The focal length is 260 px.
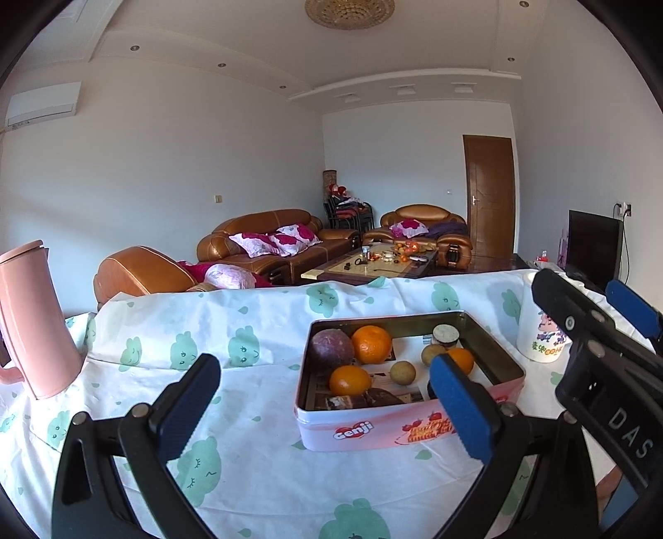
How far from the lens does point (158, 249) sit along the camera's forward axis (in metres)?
2.120

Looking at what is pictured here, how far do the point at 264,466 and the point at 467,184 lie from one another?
457.5 cm

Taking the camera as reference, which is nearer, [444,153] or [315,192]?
[444,153]

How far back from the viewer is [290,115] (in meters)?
3.543

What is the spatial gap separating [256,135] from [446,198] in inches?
124.88

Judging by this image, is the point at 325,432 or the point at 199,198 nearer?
the point at 325,432

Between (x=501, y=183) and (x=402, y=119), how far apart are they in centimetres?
205.8

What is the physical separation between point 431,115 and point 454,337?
15.339 ft

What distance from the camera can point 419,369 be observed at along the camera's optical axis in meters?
0.264

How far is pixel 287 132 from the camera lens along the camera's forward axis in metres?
3.560

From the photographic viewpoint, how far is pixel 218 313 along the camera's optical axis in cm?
33.6

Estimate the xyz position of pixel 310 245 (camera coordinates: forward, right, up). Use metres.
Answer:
(3.085, -0.161, 0.465)

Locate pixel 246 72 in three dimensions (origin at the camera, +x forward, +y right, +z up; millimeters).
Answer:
(2354, -1018, 2778)

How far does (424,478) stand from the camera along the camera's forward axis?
0.445ft

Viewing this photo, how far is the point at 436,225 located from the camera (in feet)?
11.194

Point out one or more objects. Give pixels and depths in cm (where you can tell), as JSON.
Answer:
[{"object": "pink tin box", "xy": [356, 431], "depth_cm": 16.6}, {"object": "purple passion fruit", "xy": [330, 347], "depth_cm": 24.9}, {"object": "white lidded mug", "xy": [541, 332]}, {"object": "pink jug", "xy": [33, 319]}, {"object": "small cork-lidded jar", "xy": [446, 335], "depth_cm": 27.2}]

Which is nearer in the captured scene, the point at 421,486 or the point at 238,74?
the point at 421,486

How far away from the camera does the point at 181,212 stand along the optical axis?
90.28 inches
